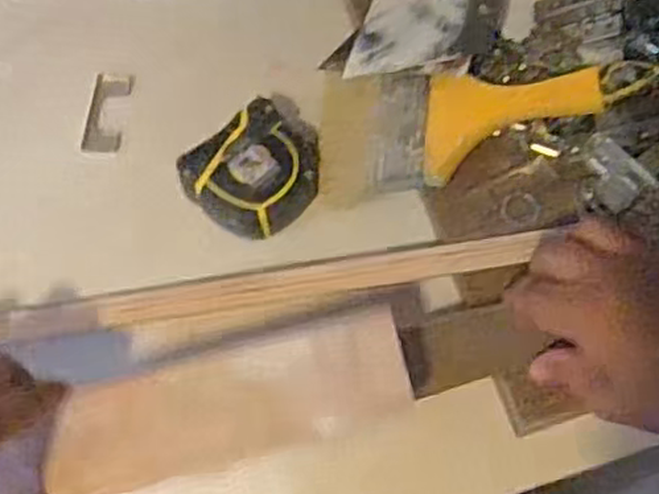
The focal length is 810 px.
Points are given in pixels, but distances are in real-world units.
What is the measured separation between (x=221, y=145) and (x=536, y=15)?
0.246 metres

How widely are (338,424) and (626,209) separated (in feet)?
0.737

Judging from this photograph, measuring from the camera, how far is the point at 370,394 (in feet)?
1.385

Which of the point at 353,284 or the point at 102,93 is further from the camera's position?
the point at 102,93

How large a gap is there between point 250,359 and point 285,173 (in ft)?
0.455

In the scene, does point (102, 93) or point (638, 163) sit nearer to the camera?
point (638, 163)

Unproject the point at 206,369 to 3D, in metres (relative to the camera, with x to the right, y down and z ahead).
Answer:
(-0.064, 0.065, 0.438)

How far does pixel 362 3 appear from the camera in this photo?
59.9cm

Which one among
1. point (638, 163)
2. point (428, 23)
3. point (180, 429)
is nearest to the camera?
point (180, 429)

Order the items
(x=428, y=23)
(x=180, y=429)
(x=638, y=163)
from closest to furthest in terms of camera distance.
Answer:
1. (x=180, y=429)
2. (x=638, y=163)
3. (x=428, y=23)

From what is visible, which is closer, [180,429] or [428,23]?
[180,429]

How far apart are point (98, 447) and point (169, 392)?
0.044 meters

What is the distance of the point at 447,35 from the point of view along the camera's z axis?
532 millimetres

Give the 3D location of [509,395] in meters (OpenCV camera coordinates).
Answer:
(0.108, 0.089, 0.475)

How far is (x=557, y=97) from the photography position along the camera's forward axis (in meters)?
0.476

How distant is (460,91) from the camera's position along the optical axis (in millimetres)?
504

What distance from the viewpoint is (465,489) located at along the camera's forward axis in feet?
1.564

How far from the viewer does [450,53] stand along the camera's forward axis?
517 mm

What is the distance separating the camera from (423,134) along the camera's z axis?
515 millimetres

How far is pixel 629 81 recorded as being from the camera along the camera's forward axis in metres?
0.459

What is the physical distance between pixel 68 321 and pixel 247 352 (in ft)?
0.444

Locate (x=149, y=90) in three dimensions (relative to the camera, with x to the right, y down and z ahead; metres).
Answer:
(-0.128, -0.113, 0.597)

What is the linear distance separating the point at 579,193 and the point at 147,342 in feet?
0.958
